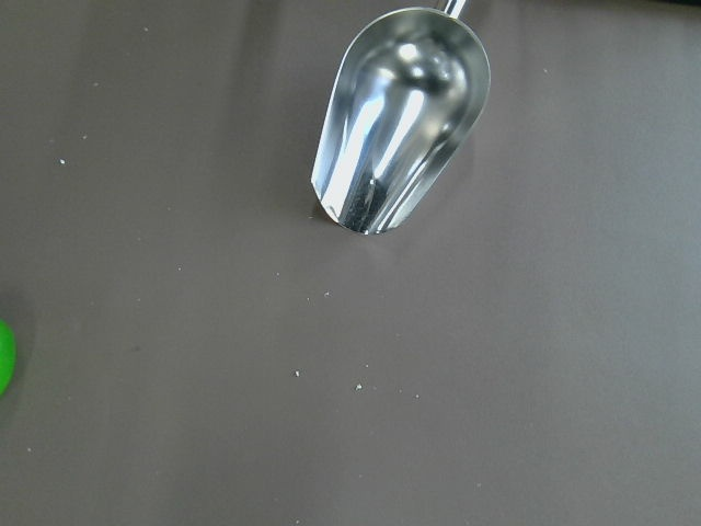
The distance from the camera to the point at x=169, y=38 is 38.2 cm.
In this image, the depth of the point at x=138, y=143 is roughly 36.3 cm.
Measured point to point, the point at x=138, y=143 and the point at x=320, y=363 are 20.4 cm apart.
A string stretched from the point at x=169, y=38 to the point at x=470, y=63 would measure 22.5 cm.
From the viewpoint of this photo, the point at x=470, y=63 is 32.9 cm away.
